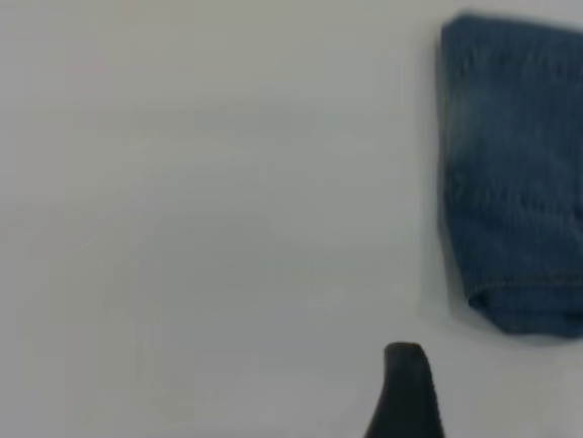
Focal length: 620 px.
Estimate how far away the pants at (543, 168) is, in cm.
47.0
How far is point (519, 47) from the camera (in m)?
0.471
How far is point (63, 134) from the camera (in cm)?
43.2
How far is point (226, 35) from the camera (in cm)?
47.9
